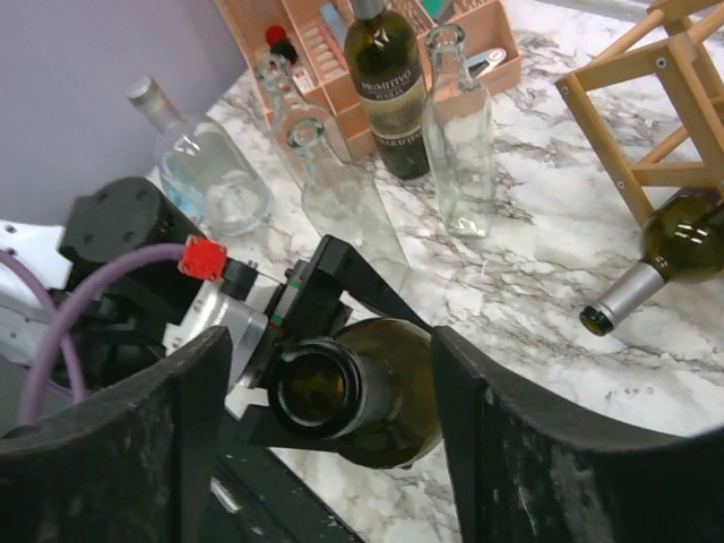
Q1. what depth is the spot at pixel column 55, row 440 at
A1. 0.066 meters

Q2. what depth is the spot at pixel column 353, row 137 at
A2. 0.638 meters

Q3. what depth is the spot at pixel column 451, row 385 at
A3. 0.120 meters

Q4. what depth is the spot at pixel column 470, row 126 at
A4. 0.415 meters

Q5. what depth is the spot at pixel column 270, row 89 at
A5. 0.406 meters

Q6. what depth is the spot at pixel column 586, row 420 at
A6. 0.078 meters

